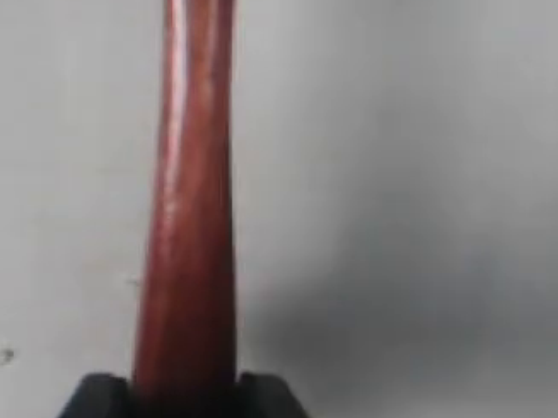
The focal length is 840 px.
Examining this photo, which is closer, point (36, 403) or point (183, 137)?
point (183, 137)

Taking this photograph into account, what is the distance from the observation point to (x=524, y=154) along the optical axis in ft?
0.458

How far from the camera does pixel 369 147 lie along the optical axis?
0.439ft

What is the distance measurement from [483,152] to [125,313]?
2.50 inches

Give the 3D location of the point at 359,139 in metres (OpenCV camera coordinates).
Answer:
(0.012, -0.011, 0.133)

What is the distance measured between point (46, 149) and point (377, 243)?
2.22 inches

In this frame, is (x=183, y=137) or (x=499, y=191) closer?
(x=183, y=137)

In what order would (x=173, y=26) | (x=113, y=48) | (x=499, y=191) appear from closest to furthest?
(x=173, y=26), (x=113, y=48), (x=499, y=191)

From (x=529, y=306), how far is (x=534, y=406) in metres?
0.023

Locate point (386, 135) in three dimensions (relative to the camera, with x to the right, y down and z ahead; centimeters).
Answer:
(1.7, -1.1, 13.3)

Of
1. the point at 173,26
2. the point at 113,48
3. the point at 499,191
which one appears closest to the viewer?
the point at 173,26

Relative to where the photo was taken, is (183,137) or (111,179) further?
(111,179)

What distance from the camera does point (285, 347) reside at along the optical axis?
0.149 metres

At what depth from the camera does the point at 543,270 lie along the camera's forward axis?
15.1cm

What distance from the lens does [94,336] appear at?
13.9 centimetres

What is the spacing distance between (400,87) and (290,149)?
0.061 feet

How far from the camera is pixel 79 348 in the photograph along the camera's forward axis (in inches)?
5.51

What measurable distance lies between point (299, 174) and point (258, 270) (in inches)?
0.72

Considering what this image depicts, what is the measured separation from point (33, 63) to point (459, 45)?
0.205ft

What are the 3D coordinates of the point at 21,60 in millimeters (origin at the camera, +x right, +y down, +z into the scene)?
(-36, -21, 116)

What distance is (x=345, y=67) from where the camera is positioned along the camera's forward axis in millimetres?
127

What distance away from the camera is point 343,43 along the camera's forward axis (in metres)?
0.125

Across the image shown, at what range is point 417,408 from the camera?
16.0 centimetres
